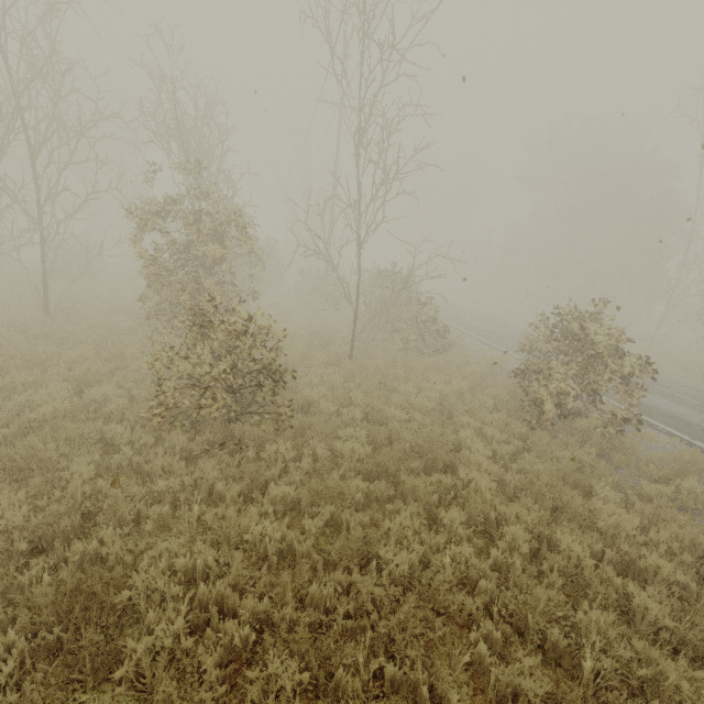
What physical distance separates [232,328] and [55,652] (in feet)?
14.2

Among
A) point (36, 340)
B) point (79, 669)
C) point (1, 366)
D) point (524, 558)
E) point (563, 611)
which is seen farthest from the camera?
point (36, 340)

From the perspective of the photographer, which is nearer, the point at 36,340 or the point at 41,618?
the point at 41,618

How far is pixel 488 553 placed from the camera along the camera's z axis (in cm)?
513

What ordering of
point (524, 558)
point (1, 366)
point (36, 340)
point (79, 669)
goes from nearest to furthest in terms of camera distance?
point (79, 669), point (524, 558), point (1, 366), point (36, 340)

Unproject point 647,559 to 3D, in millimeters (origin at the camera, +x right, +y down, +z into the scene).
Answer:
(4100, 2879, 4887)

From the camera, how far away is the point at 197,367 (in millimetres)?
5957

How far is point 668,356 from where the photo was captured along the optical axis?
21.5 meters

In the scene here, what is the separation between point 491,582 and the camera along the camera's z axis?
430cm

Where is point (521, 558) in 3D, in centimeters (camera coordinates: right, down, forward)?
(236, 286, 489)

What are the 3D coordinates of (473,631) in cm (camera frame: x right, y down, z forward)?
(137, 315, 396)

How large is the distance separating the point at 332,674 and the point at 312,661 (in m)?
0.41

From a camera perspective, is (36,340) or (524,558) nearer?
(524,558)

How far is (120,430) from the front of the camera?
6176 mm

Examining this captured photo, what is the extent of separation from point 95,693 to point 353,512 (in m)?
3.19

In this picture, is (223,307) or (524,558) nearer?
(524,558)

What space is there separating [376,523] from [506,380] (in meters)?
7.72

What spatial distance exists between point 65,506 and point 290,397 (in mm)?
4691

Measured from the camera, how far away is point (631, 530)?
17.4ft

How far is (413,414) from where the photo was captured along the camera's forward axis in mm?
8477

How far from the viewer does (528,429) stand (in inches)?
339

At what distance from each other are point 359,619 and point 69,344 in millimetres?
10760
